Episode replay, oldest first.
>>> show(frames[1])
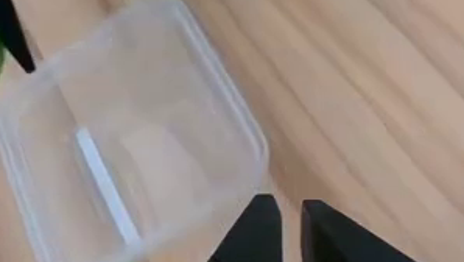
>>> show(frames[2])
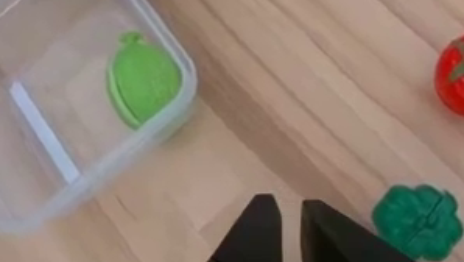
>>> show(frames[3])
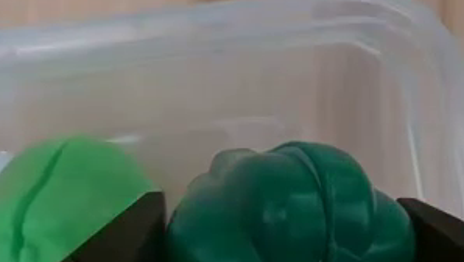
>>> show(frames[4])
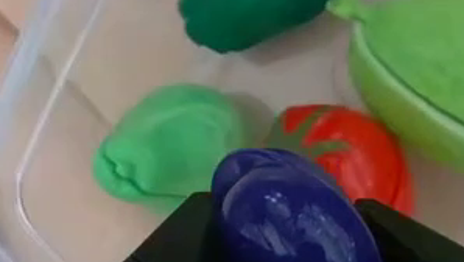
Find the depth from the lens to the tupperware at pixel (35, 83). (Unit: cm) Around 25.0 cm.
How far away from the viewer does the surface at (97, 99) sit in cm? Around 23.3 cm.
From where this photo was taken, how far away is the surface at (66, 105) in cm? Around 24.2 cm.
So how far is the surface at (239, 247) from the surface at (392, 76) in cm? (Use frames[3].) Around 13.1 cm.
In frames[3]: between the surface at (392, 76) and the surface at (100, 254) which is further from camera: The surface at (392, 76).
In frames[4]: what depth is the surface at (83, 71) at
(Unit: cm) Around 23.7 cm.
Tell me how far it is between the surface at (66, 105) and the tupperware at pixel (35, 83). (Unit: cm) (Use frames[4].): Around 2.3 cm.
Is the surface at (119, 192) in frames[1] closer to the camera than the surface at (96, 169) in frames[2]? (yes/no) No.
